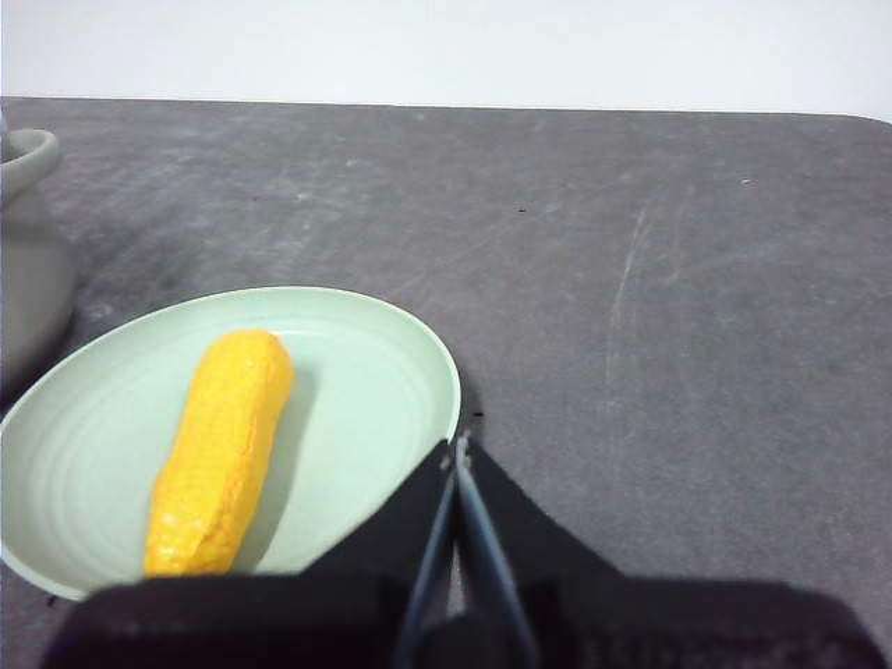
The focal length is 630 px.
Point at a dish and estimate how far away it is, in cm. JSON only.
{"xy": [378, 368], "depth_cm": 32.8}
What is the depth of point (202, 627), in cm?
5.2
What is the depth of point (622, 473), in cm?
27.7
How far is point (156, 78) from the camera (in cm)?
77.9
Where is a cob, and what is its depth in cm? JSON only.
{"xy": [220, 449], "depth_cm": 24.4}
